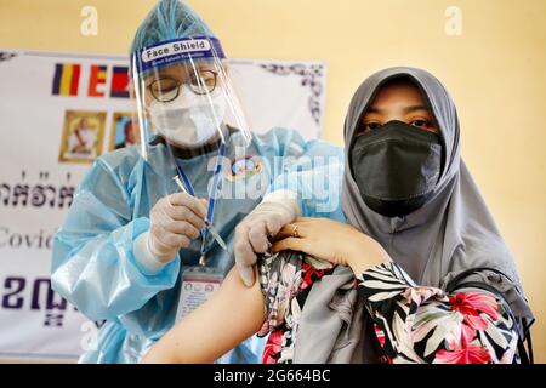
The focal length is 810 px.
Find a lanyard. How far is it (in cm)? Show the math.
Location: (211, 200)
Endpoints: (204, 264), (222, 141)
Span in the image = √((222 - 204)² + (264 - 141)²) = 124 px
Physical span ≈ 23.5 cm
Depth = focal length · physical span / span in the image = 810 · 23.5 / 124 = 153.5 cm
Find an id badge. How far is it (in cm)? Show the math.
Location: (197, 289)
Endpoints: (176, 320), (211, 268)
Span in the image = √((211 - 176)² + (320 - 268)²) = 63 px
Physical span ≈ 11.5 cm
Depth = focal length · physical span / span in the image = 810 · 11.5 / 63 = 147.9 cm
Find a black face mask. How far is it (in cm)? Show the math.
Location: (396, 167)
Endpoints: (374, 210), (417, 127)
Span in the image = √((417 - 374)² + (210 - 127)²) = 93 px
Physical span ≈ 14.5 cm
Depth = focal length · physical span / span in the image = 810 · 14.5 / 93 = 126.3 cm
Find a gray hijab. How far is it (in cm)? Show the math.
Location: (410, 239)
Endpoints: (352, 360), (454, 106)
Span in the image = √((454 - 352)² + (360 - 106)²) = 274 px
Physical span ≈ 43.6 cm
Depth = focal length · physical span / span in the image = 810 · 43.6 / 274 = 128.9 cm
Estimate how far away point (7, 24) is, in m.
1.869
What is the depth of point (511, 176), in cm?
172.9
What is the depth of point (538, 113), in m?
1.747
